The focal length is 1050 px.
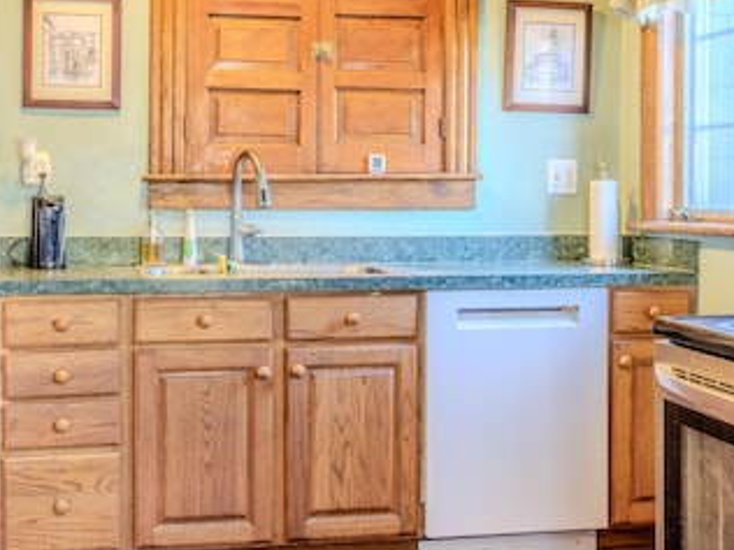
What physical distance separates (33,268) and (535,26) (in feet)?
5.96

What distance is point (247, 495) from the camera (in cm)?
298

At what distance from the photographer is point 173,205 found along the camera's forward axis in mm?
3318

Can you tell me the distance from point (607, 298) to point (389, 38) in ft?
3.55

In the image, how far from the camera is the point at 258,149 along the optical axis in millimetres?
3339

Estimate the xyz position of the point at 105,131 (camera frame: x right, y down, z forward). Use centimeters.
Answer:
(-83, -45, 326)

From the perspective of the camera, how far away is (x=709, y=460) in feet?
6.70

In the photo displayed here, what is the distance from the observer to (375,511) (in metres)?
3.07

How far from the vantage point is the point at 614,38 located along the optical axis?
11.7 ft

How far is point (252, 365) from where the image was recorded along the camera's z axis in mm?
2960

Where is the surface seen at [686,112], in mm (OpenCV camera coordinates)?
(987, -505, 3267)

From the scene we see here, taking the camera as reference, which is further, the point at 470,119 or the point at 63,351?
the point at 470,119

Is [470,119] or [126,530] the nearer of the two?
[126,530]

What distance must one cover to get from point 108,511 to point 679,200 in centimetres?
195

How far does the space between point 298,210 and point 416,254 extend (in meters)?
0.42

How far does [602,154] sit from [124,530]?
1.97 meters

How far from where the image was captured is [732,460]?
196 centimetres

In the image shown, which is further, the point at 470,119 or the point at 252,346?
the point at 470,119

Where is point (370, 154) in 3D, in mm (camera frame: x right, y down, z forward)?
(11, -396, 3414)

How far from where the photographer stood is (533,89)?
3.54 metres

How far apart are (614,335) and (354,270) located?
812mm
